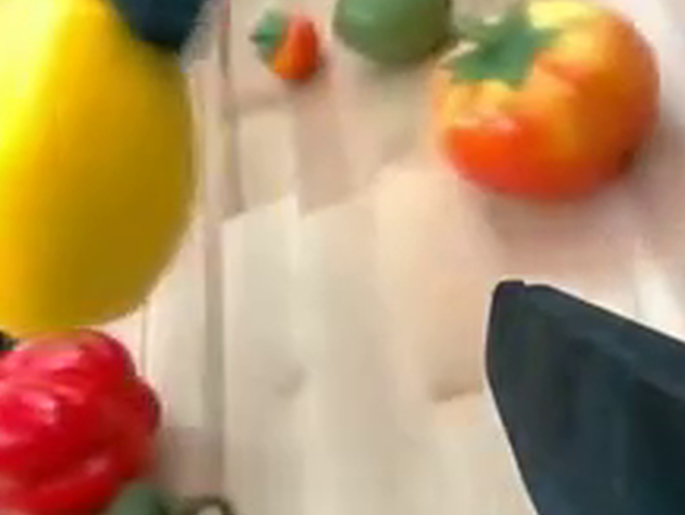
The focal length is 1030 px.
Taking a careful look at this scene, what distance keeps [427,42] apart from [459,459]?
21.9 centimetres

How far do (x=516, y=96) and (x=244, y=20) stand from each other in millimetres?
284

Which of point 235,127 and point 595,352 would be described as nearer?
point 595,352

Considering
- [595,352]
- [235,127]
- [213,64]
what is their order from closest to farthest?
1. [595,352]
2. [235,127]
3. [213,64]

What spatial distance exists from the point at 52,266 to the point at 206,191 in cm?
39.0

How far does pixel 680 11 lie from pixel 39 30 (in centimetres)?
37.0

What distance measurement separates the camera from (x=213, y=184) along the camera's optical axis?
54.7 centimetres

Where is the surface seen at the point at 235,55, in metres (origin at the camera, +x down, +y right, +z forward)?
(-0.121, -0.064, 0.613)

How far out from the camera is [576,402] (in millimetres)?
99

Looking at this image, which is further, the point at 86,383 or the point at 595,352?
the point at 86,383

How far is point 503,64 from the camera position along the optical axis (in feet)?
1.314

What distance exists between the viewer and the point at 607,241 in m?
0.411

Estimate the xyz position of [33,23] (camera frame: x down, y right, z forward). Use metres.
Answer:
(-0.037, -0.048, 0.154)

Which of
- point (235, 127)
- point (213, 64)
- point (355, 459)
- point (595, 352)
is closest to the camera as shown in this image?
point (595, 352)

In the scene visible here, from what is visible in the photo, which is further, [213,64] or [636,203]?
[213,64]

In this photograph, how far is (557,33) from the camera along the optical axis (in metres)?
0.395

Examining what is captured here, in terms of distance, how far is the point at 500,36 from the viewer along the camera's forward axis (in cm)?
40.7

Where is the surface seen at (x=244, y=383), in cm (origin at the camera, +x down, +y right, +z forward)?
(5.4, -4.4, 45.2)

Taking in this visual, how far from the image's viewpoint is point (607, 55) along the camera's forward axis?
39.4cm

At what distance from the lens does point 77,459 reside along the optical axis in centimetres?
40.3

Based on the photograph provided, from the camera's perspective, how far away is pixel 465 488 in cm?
37.7

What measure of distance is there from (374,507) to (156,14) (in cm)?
26.8

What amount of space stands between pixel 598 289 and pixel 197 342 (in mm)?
177
